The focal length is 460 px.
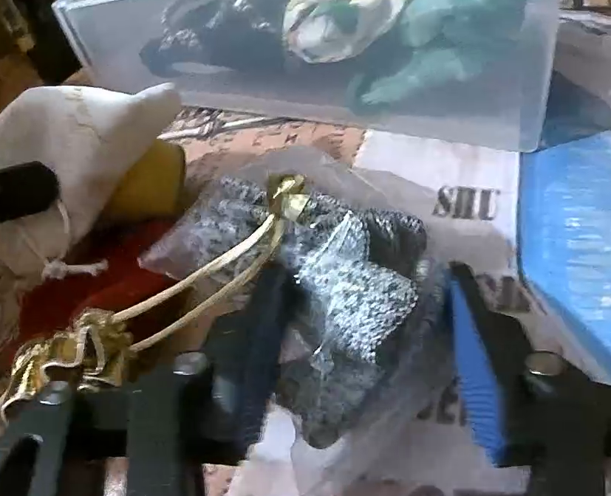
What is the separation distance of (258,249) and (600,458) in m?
0.096

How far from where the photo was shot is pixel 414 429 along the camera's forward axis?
108 millimetres

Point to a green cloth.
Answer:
(449, 34)

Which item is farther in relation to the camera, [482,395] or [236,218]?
[236,218]

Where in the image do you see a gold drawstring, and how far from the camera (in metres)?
[228, 269], 0.129 metres

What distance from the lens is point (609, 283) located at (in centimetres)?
11.3

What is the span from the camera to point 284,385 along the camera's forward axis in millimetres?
106

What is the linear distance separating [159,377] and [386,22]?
127 millimetres

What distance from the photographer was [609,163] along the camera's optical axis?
141mm

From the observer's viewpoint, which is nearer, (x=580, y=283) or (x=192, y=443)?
(x=192, y=443)

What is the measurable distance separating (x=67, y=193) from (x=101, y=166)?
0.052 feet

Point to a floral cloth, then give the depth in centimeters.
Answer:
[362, 2], 13.5 centimeters

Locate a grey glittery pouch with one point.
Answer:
(353, 305)

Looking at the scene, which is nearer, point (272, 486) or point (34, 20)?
point (272, 486)

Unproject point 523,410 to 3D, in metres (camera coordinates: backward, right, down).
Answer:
(-0.067, 0.035, 0.029)

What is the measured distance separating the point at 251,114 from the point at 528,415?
7.52 inches

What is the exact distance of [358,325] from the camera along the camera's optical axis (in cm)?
10.0

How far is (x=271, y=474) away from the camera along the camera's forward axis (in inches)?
4.40

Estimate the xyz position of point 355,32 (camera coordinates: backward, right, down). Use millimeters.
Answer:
(-148, 17, -76)

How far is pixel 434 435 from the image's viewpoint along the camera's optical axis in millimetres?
105

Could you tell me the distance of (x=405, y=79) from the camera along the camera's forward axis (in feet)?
0.514
